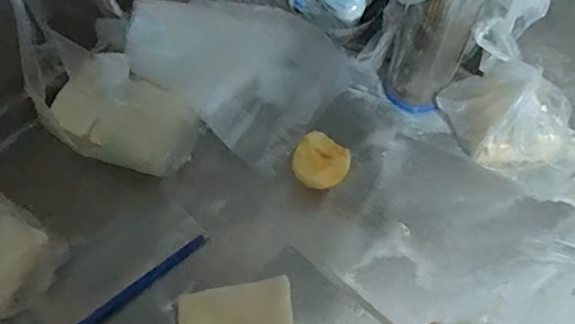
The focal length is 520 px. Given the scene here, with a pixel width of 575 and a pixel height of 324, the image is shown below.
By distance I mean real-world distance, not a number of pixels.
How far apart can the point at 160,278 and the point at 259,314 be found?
0.15 meters

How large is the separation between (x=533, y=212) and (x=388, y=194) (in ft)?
0.57

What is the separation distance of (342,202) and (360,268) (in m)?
0.09

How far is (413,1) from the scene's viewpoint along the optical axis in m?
0.63

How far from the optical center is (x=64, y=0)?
3.780 feet

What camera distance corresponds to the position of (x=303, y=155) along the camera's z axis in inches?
25.35

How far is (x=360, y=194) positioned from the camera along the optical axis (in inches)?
26.12

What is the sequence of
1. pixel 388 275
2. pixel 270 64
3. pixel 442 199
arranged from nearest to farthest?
pixel 388 275
pixel 442 199
pixel 270 64

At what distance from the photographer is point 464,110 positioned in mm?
684

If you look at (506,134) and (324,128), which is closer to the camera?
(506,134)

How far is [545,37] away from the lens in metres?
0.69

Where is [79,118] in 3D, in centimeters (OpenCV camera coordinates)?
(-26.5, -5.4, 64.7)

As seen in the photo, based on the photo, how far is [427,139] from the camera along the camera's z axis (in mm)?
718

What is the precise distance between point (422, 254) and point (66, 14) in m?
0.97

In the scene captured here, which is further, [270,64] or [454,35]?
[270,64]

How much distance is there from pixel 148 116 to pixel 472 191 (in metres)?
0.42

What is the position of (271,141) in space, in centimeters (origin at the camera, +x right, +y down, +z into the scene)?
(-2.3, -2.5, 68.8)

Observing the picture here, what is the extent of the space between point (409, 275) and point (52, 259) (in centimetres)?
41.9

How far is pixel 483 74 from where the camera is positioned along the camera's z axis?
0.70 meters

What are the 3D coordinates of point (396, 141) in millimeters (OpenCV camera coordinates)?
(145, -25, 717)

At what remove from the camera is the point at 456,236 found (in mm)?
628

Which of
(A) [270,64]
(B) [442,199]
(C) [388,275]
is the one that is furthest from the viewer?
(A) [270,64]
